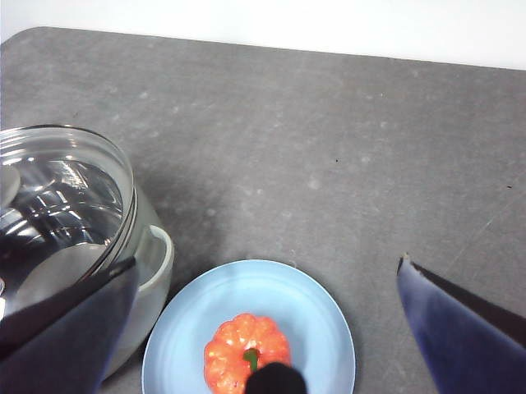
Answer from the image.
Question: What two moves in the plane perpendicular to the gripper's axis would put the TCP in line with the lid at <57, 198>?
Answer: 23.8 centimetres left / 8.2 centimetres down

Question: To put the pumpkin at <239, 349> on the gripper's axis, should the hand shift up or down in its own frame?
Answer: down

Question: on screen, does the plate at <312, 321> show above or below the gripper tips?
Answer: below

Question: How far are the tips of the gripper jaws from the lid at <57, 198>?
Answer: roughly 37.3 centimetres

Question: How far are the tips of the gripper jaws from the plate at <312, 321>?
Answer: roughly 27.7 centimetres

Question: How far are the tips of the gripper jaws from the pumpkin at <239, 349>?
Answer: roughly 21.8 centimetres

